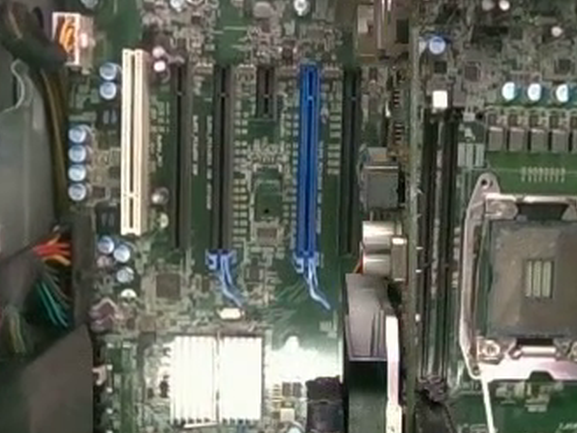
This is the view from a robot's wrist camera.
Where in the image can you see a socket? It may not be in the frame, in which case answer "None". (530, 276)
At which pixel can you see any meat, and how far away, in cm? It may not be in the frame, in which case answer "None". None
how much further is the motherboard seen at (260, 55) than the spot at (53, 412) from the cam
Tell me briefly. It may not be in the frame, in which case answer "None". 4.4 centimeters, approximately.
